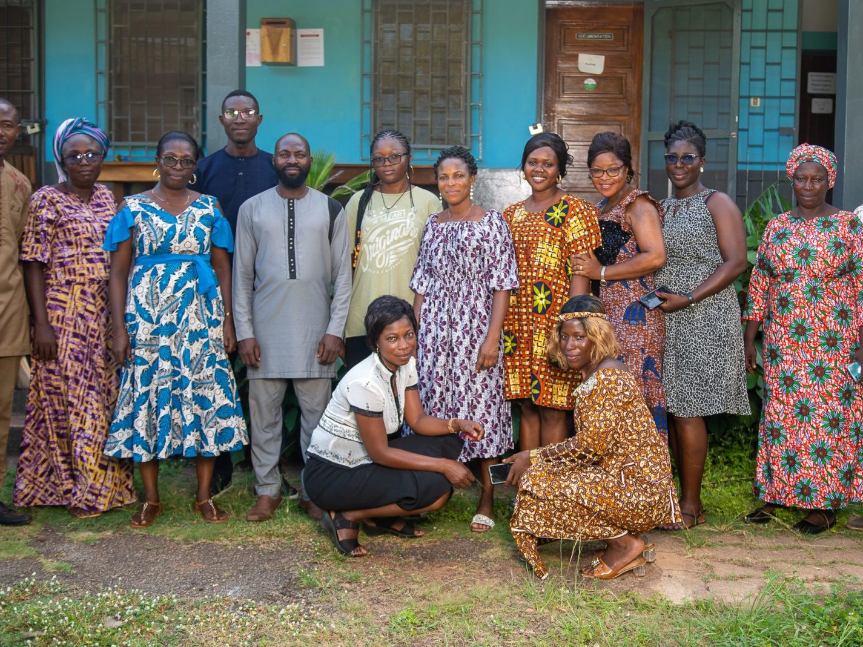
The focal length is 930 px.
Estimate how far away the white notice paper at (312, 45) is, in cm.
836.7
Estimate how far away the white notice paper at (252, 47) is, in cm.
835.2
